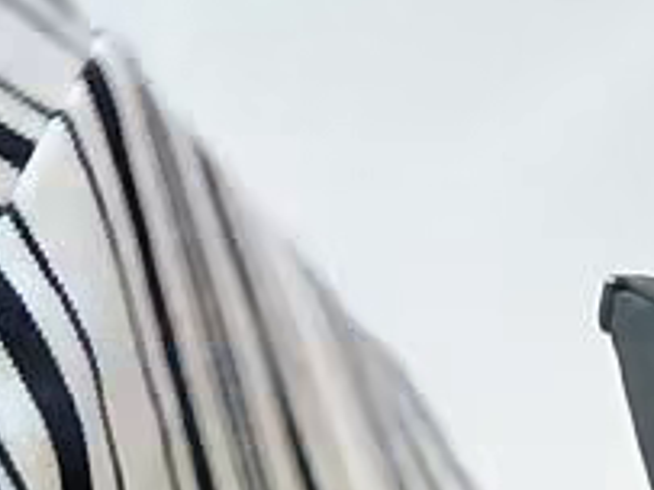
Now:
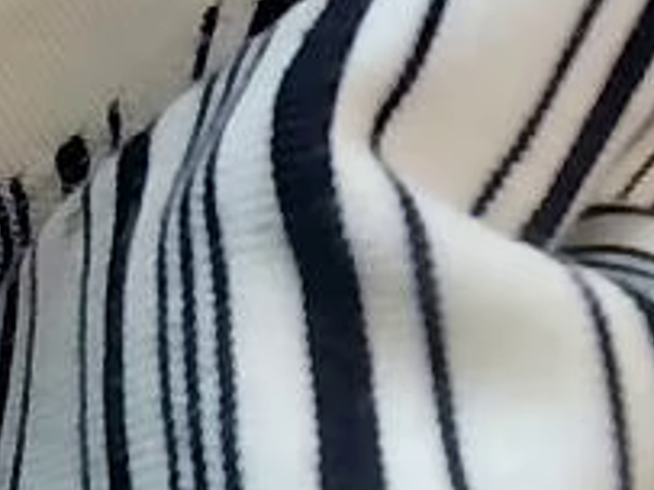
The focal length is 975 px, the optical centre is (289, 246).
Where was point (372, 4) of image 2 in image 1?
moved
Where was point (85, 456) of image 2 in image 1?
moved
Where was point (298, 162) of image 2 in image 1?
moved
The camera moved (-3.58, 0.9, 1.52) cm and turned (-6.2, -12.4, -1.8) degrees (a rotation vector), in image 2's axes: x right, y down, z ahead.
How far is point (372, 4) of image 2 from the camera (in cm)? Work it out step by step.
Match in image 1: it moved, so can't triangulate
Depth by eye ≈ 7.4 cm
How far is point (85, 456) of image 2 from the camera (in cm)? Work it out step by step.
Match in image 1: it moved, so can't triangulate
Depth by eye ≈ 7.6 cm
